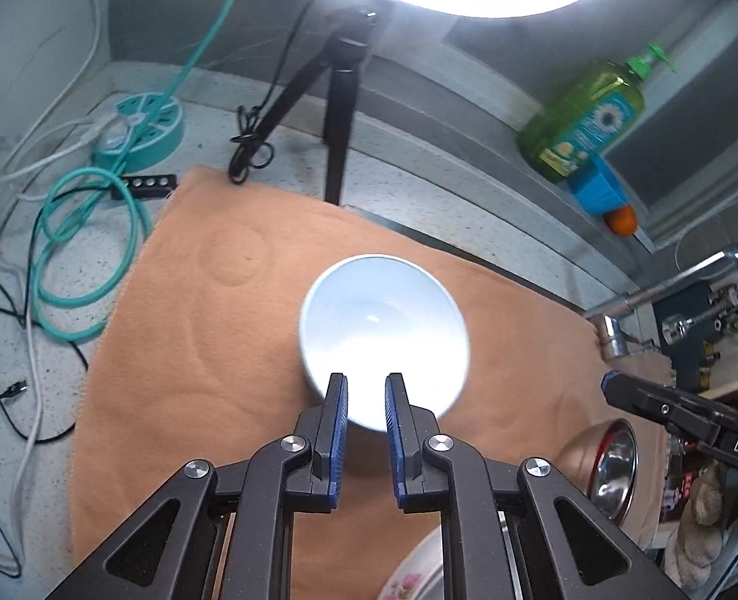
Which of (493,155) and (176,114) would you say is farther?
(493,155)

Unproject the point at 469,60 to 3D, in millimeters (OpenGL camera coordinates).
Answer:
(142, 337, -335)

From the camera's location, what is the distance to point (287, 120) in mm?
332

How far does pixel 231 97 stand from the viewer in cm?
30.0

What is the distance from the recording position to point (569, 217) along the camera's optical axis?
41.3cm

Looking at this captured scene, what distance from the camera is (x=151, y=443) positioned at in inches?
5.93

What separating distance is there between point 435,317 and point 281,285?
11.3cm

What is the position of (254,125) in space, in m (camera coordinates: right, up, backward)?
(-0.094, 0.144, -0.220)

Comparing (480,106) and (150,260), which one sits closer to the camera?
(150,260)

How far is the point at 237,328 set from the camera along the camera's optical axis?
203 mm

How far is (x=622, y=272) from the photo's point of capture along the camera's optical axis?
490 millimetres

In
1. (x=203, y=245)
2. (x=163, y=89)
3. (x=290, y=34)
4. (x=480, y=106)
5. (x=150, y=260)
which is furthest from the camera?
(x=480, y=106)

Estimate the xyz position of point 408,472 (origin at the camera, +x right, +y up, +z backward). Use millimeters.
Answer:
(10, -42, -68)

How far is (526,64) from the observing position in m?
0.319

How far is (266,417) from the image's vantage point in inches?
7.43

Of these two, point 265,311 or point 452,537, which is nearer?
point 452,537

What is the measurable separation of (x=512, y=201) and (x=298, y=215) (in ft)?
1.007

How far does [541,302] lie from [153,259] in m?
0.398

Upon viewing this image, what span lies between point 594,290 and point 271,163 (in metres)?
0.580

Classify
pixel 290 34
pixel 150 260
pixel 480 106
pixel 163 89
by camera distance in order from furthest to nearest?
pixel 480 106
pixel 163 89
pixel 290 34
pixel 150 260

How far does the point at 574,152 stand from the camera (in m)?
0.326

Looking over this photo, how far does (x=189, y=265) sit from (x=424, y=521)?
0.856 feet

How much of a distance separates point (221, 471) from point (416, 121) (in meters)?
0.380
